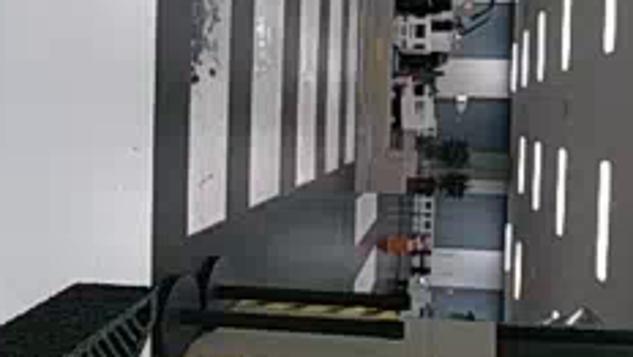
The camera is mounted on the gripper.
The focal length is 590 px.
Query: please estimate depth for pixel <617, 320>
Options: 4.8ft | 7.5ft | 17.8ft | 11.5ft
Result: 17.8ft
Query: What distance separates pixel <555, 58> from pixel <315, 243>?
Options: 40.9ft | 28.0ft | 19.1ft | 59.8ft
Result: 19.1ft
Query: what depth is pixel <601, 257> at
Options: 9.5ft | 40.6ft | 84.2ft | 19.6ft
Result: 19.6ft
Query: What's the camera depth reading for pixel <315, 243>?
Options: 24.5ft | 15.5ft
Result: 15.5ft
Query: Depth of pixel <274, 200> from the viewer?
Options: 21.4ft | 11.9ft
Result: 11.9ft
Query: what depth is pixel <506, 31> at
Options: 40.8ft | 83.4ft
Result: 40.8ft
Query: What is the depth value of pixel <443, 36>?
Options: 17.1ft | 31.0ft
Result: 31.0ft
